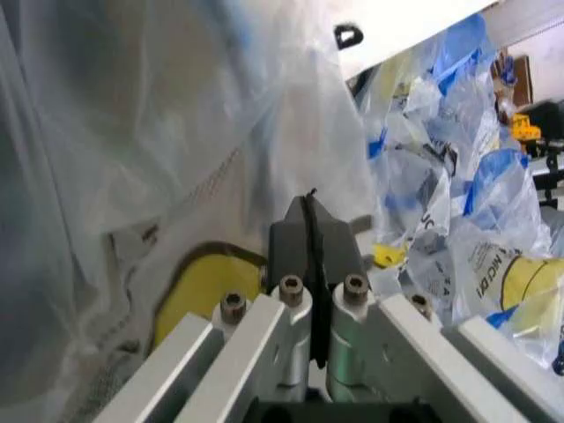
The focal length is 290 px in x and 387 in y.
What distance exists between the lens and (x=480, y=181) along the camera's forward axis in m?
0.679

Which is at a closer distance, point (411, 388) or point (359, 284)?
point (411, 388)

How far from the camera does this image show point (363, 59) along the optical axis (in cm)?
56.4

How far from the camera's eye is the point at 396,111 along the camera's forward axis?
0.670m

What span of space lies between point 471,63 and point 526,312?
51.7cm

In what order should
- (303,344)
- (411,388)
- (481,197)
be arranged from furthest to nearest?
1. (481,197)
2. (303,344)
3. (411,388)

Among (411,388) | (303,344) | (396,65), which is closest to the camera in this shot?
(411,388)

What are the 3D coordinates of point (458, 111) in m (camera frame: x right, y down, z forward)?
(0.473, -0.210, 0.761)

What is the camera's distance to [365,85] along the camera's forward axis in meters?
0.600

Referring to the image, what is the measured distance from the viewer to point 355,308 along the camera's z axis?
8.7 cm

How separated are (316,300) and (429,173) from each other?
1.696ft

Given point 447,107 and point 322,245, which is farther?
point 447,107

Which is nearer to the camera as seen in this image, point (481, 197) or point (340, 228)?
point (340, 228)

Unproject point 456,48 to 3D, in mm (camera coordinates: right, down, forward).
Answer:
(434, -314, 705)

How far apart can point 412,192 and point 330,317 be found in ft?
1.789

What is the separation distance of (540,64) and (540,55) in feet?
0.305

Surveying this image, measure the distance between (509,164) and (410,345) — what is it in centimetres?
81.4

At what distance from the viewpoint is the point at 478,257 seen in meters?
0.617

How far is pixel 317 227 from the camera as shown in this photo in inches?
4.55

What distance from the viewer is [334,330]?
0.091 metres

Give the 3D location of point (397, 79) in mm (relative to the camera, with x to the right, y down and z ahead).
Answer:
(227, -201, 560)

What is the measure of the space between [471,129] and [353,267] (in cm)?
82.8

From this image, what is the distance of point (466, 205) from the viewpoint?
695 mm
